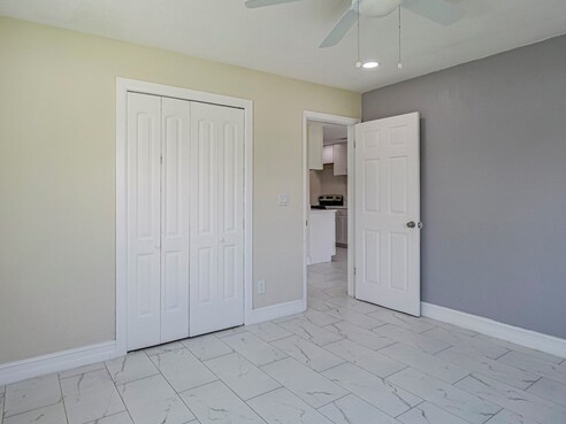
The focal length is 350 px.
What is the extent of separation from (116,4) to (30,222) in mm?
1607

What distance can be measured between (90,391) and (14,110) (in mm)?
1972

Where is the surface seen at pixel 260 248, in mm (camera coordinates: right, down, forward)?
(-240, 366, 3538)

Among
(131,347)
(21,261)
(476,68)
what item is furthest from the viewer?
(476,68)

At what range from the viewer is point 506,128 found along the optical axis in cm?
318

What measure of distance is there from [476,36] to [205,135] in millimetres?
2361

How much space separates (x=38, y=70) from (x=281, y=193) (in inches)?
92.1

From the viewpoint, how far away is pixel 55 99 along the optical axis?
2.38 meters

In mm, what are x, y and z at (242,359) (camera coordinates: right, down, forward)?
(-332, 1151, 2778)

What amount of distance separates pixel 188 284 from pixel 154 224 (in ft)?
2.05

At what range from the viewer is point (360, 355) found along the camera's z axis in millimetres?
2888

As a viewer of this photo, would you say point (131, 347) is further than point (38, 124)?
Yes

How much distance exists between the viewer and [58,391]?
2.24 m

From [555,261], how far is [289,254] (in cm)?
225

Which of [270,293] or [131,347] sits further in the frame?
[270,293]

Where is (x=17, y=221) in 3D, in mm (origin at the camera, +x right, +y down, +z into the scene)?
(-1849, 63, 2291)

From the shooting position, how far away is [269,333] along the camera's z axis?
129 inches

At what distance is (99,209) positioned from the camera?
259cm

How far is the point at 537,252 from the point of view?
120 inches

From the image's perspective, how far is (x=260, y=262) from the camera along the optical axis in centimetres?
354

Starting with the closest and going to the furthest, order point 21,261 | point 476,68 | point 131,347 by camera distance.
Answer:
point 21,261 < point 131,347 < point 476,68

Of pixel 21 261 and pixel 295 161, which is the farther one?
pixel 295 161

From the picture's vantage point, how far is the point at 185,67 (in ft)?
9.73
